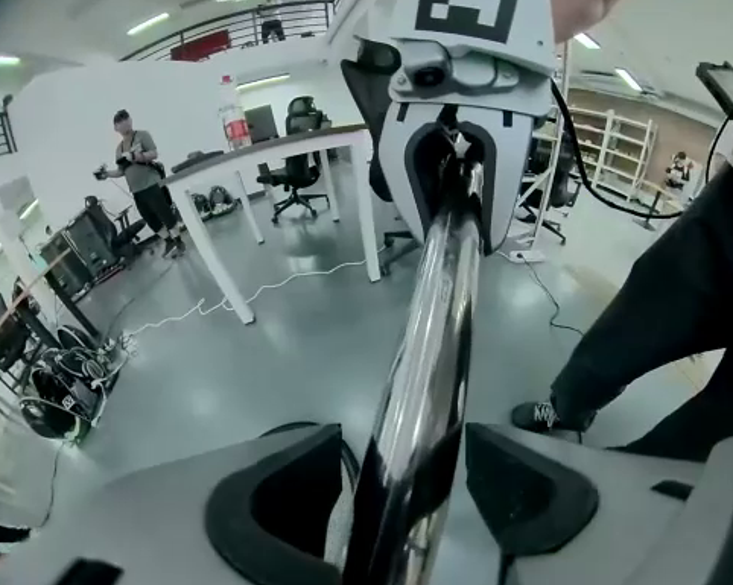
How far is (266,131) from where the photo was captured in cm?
129.4

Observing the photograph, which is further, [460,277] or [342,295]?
[342,295]

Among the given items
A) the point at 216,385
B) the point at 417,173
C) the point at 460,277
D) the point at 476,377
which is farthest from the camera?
the point at 216,385

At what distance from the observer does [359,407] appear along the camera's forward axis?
2.385 feet

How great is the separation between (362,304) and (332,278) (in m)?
0.321

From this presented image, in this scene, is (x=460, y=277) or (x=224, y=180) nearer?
(x=460, y=277)

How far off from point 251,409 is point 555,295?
4.995 ft

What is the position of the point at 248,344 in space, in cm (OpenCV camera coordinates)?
(-57.2, 23.8, 105.2)

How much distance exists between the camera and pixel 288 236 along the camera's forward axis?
2006mm

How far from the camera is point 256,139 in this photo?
1312 millimetres

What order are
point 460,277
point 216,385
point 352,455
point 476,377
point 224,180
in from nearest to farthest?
point 460,277 < point 352,455 < point 476,377 < point 216,385 < point 224,180

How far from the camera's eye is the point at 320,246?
5.649 feet

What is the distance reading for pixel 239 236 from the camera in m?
2.274

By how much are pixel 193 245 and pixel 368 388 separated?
9.201 ft

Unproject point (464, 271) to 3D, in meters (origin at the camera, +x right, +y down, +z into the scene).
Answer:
(0.053, -0.012, 0.119)

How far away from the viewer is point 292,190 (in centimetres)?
242.3

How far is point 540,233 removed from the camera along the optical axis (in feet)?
6.410

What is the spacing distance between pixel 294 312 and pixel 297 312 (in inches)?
0.70

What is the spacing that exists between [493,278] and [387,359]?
0.755m

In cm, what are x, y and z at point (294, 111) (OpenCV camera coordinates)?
(-67.6, -159.2, 176.5)

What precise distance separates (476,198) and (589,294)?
1403mm

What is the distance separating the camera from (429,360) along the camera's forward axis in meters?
0.089

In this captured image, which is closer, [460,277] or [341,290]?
[460,277]
